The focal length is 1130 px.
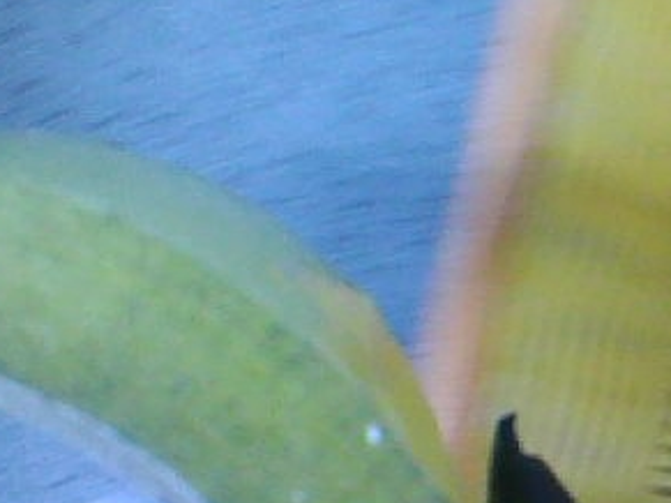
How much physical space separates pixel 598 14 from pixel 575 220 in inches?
1.66

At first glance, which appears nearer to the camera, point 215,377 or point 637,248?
point 215,377

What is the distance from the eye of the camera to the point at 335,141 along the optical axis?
0.311 m

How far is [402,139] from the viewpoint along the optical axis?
0.307 metres

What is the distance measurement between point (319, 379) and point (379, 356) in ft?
0.081

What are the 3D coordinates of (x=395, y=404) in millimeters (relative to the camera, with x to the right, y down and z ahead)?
(5, 12, 92)

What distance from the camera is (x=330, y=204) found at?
0.308 meters

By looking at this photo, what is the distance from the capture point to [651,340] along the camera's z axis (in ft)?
0.831

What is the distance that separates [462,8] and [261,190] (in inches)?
2.94

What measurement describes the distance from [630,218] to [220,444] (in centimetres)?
17.8

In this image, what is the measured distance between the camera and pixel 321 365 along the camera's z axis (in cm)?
8.4

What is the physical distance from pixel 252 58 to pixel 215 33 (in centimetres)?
1.4

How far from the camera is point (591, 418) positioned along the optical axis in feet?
0.798

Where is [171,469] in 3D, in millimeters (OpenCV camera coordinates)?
(-12, 16, 83)

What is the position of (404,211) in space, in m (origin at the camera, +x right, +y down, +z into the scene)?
(0.019, -0.011, 0.302)

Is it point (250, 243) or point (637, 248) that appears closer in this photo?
point (250, 243)

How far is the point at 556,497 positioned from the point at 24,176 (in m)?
0.055

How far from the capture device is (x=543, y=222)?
231 millimetres

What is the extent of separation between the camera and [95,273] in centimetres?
8.3

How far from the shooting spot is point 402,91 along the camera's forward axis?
30.9cm
